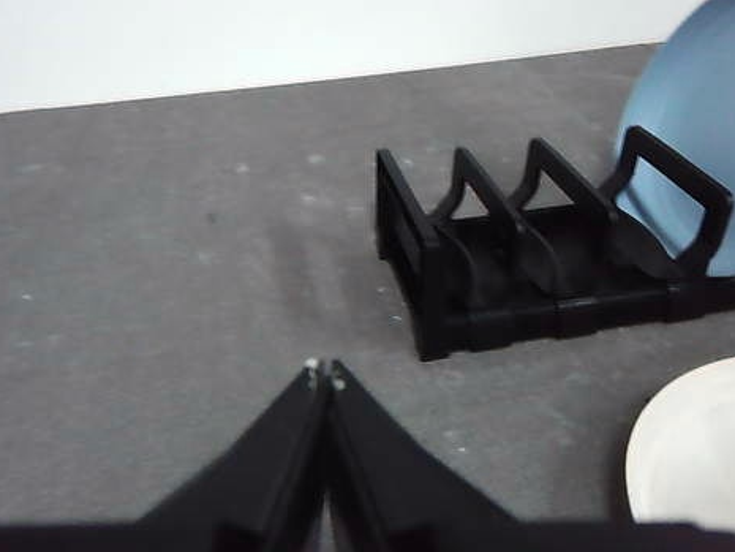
the spot at 653,369 z-depth (centimetres): 40.2
camera distance difference the spot at 514,177 vs the spot at 301,291 (centimetres): 12.2
the spot at 520,276 distance from viewpoint (centimetres): 44.9
sensor-to-spot at 595,318 distance (centimetres): 42.1
depth of the spot at 727,263 (centimetres): 42.6
